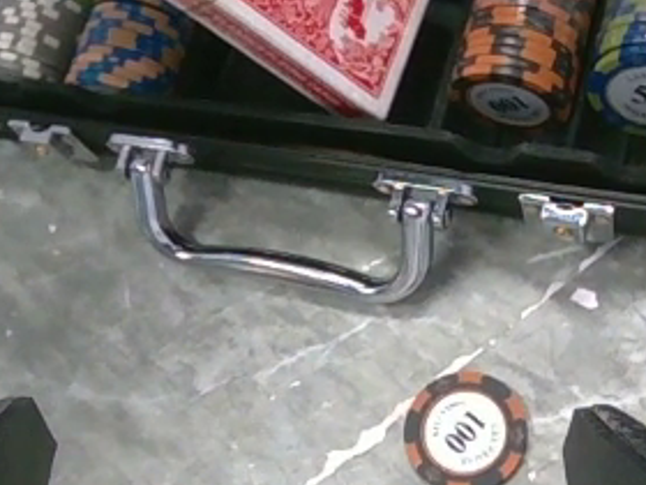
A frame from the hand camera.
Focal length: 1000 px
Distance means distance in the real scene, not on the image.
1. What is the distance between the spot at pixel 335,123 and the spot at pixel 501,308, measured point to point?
About 8.2 centimeters, straight-line.
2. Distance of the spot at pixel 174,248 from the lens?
36.9 centimeters, roughly.
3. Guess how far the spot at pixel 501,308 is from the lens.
Approximately 33.3 centimeters.
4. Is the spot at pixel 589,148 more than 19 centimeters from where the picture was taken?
yes
